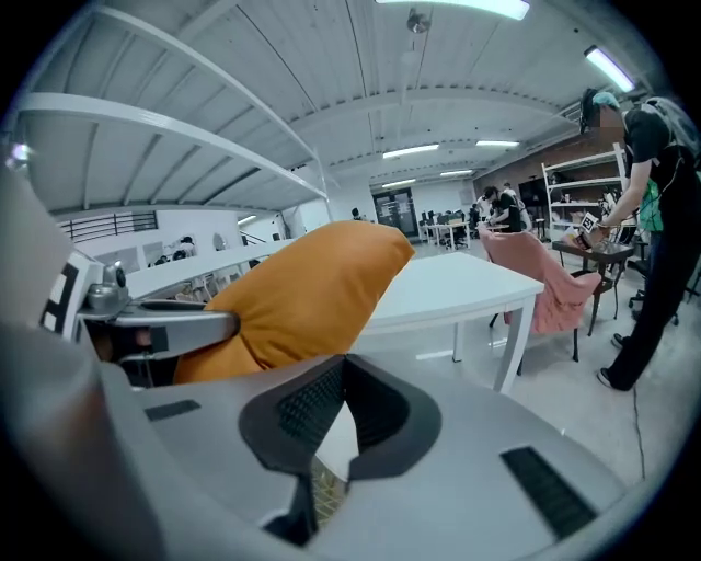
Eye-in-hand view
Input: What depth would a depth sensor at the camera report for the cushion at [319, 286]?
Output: 14.5cm.
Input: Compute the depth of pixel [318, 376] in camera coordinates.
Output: 7.9cm.
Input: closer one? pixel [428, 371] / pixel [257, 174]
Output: Pixel [257, 174].
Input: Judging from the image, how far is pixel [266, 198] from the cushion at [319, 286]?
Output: 138.7cm.
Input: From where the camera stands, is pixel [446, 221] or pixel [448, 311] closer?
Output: Pixel [448, 311].
